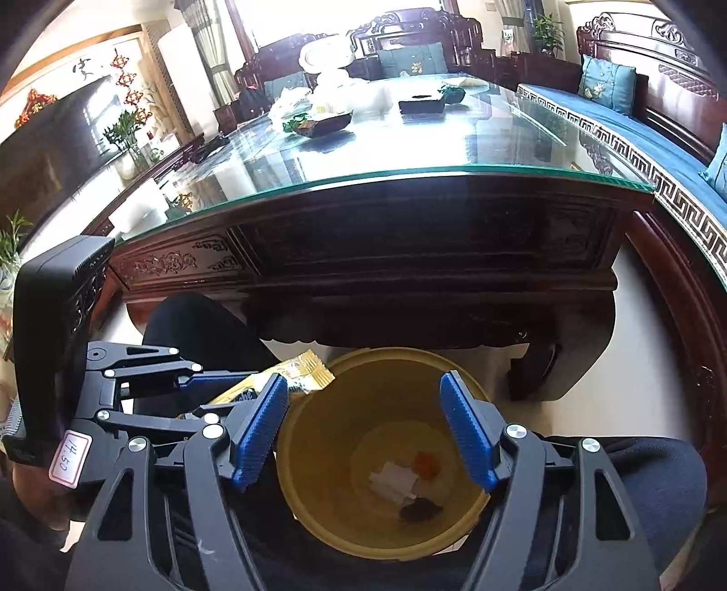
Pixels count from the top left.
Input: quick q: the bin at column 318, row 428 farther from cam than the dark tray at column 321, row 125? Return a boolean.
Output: true
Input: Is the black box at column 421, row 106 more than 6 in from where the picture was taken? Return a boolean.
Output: true
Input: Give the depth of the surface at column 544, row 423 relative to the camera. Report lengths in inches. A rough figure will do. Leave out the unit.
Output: 18
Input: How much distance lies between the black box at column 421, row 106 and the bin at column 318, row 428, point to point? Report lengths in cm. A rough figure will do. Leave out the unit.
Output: 52
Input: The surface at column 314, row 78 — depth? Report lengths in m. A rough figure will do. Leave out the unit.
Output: 1.45
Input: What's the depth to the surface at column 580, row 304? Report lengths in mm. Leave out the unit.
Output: 275
